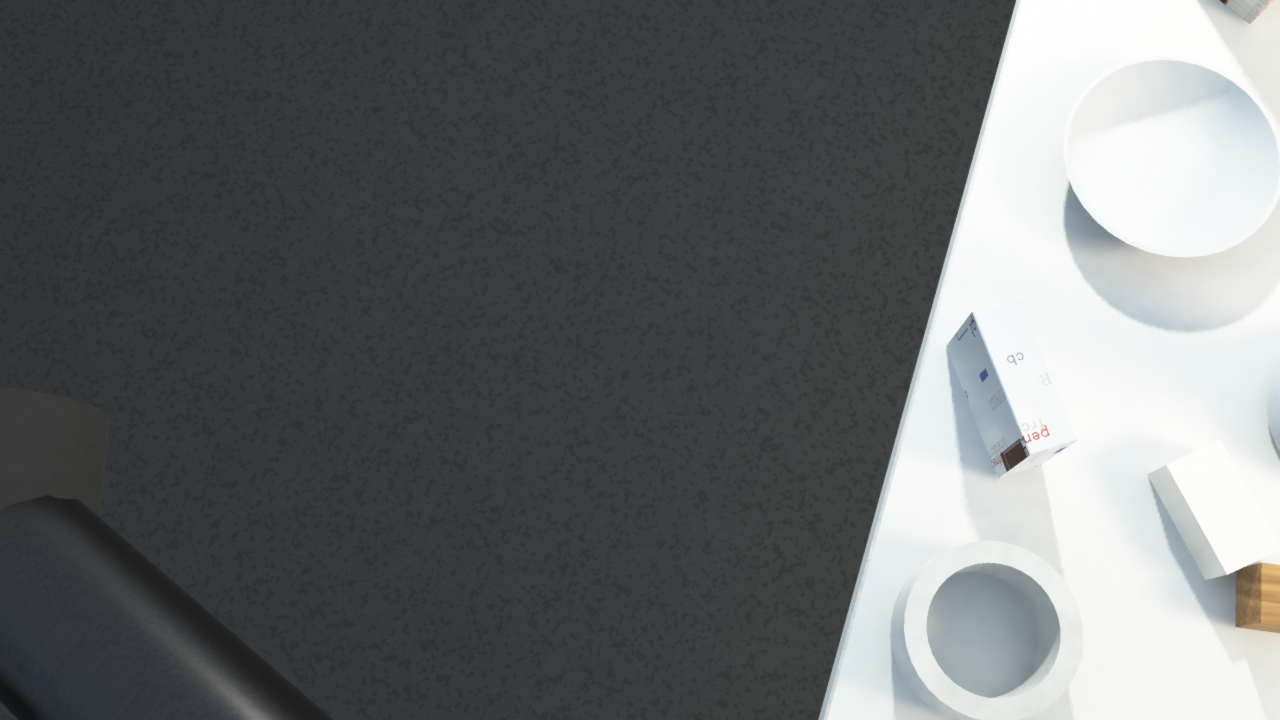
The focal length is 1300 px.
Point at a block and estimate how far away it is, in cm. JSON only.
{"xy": [1214, 511], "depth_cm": 77.2}
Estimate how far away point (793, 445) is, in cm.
178.3
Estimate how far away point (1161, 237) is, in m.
0.841
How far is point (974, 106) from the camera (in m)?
1.912
